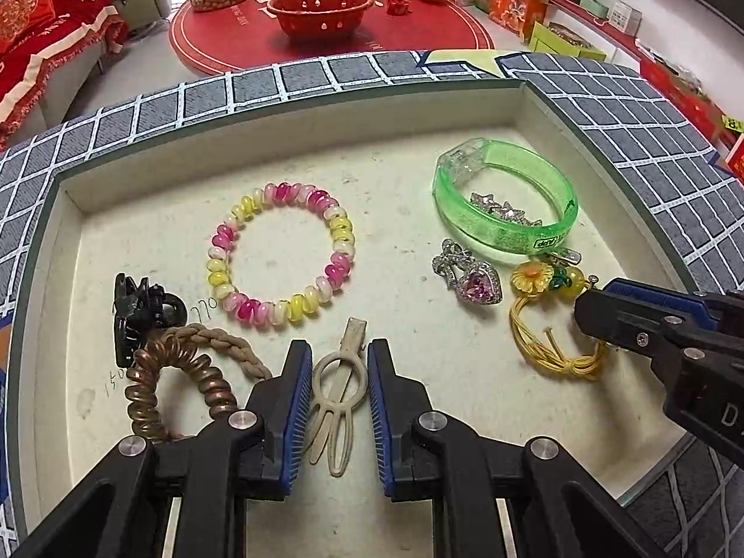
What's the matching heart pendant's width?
approx. 0.7 inches

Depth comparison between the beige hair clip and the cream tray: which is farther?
the cream tray

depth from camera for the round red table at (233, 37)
approx. 23.1 inches

